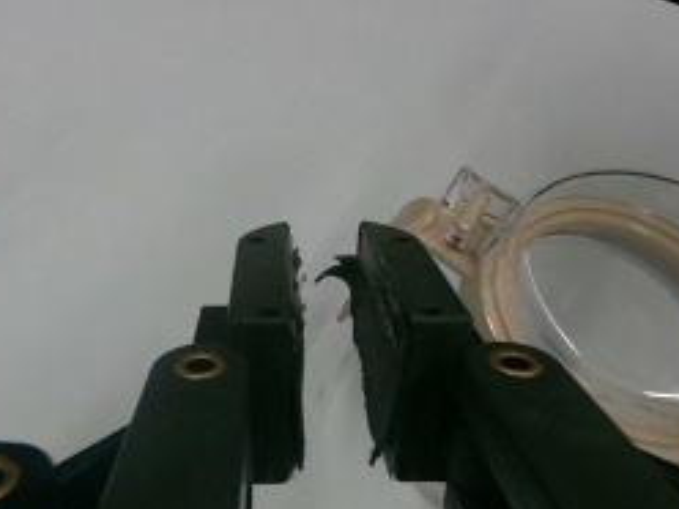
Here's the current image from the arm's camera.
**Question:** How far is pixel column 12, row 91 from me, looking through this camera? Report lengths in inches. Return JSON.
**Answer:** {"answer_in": 11.6}

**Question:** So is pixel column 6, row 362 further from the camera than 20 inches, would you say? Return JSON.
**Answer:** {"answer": false}

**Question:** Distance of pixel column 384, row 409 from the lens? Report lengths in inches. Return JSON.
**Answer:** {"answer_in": 3.6}

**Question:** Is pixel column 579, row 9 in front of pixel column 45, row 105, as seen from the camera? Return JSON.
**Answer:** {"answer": false}

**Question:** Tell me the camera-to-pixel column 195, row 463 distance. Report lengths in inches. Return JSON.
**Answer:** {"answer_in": 2.3}

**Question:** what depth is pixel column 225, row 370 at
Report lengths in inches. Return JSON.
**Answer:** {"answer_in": 3.0}

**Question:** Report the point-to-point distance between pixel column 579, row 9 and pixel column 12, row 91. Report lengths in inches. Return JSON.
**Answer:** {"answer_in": 15.1}

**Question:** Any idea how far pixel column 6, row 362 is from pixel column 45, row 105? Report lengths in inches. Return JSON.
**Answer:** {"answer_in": 5.7}

